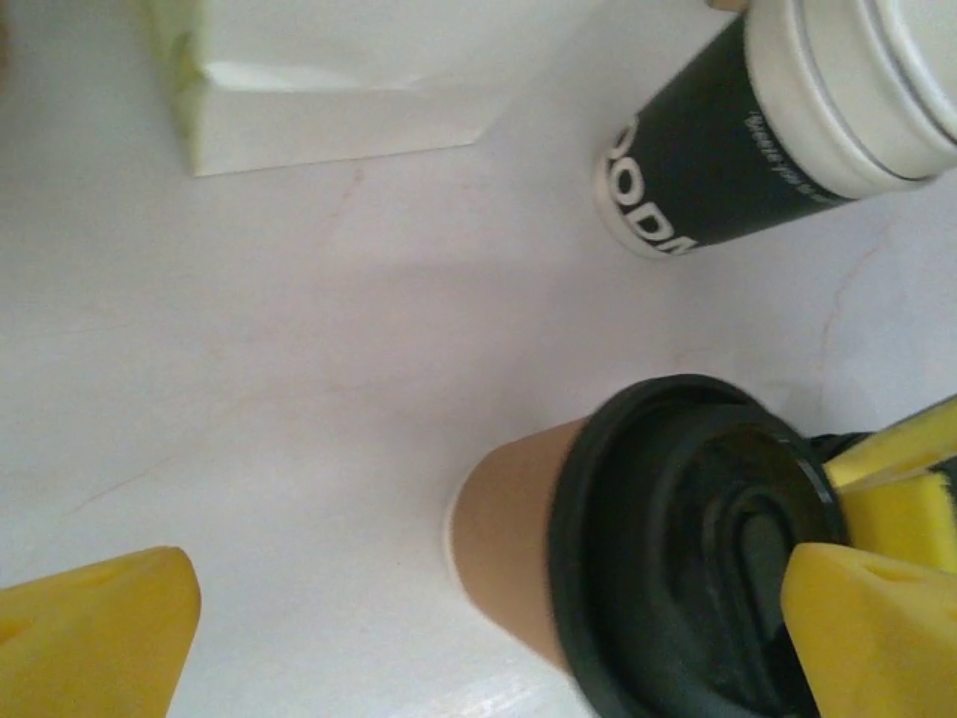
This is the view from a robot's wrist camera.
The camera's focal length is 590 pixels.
Operator: gripper to the black lid at (690, 492): go left or go right?
Robot: Looks like right.
Operator: What is the lateral distance, with direction, from the gripper tips to the white paper bag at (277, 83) (centimetres)?
Robot: About 5.4 cm left, I think.
Operator: up or down, gripper frame, gripper line to the white paper bag, how far
(Unit: centimetres)
Robot: Should be 7.1 cm up.
Operator: Tell me how much farther the gripper must advance to line up with the white paper bag. (Unit: centimetres)
Robot: Around 9.6 cm to go.
